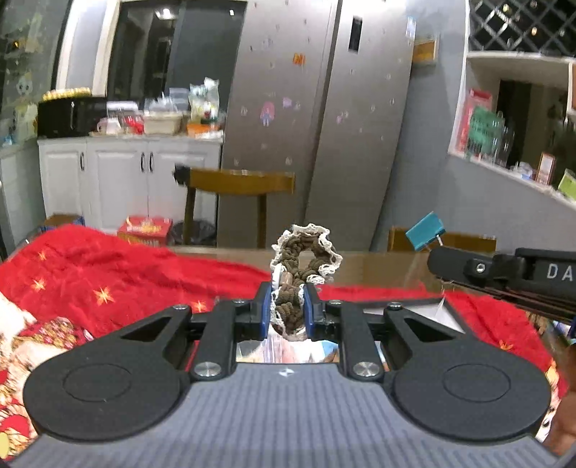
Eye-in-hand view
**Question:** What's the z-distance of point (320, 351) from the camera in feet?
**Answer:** around 0.9 ft

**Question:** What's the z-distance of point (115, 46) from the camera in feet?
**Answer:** around 4.8 ft

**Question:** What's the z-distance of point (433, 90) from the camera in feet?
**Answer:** around 3.8 ft

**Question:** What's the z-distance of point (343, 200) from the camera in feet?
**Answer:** around 4.8 ft

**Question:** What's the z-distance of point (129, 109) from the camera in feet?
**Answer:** around 5.1 ft

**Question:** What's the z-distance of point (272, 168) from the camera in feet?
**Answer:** around 4.3 ft

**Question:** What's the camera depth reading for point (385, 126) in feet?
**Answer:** around 4.4 ft

